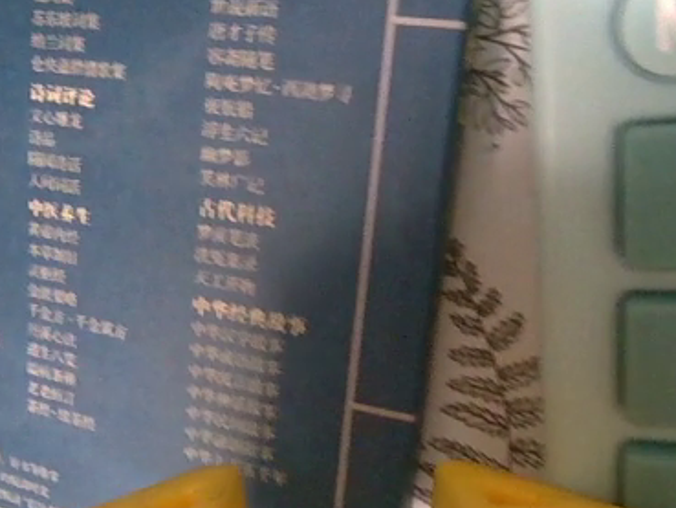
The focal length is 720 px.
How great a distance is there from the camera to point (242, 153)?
0.313 feet

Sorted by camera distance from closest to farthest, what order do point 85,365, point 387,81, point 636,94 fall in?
point 636,94
point 387,81
point 85,365

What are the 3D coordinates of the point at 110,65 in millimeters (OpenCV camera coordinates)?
(-32, -26, 98)

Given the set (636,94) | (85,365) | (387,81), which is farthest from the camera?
(85,365)

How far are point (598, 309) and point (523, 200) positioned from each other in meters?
0.022

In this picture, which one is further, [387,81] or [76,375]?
[76,375]

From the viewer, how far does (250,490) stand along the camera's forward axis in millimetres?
106

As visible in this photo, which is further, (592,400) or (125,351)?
(125,351)

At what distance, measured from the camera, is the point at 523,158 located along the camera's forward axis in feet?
0.300

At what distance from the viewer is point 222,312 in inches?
3.97

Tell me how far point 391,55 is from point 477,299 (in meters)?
0.034

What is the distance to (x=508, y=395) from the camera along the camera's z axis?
9.8cm

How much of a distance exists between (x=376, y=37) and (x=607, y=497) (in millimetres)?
60

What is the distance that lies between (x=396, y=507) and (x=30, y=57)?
8.2cm

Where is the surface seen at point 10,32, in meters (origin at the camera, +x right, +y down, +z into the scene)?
(-0.048, -0.032, 0.102)

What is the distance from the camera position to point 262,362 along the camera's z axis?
0.330ft

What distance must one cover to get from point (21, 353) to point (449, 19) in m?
0.082

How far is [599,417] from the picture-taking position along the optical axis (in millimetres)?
78

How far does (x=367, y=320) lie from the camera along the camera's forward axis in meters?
0.095

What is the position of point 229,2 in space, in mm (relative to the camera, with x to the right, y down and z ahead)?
(-14, -33, 92)

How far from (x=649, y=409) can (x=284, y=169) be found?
0.169ft

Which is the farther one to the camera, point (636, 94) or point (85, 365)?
point (85, 365)

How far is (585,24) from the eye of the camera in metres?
0.068
